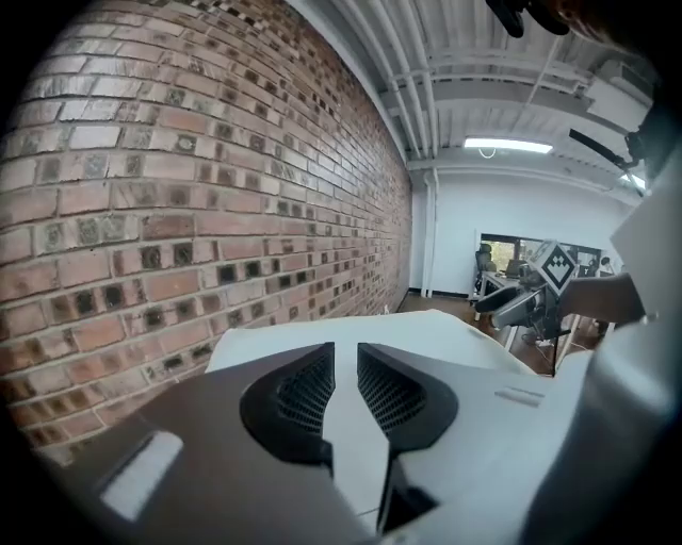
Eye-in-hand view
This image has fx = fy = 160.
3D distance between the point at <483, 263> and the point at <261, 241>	3.21m.
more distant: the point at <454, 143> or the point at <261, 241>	The point at <454, 143>.
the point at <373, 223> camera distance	1.17m.
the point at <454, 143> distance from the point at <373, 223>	2.67m.
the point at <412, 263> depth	3.28m.
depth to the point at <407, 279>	3.13m.
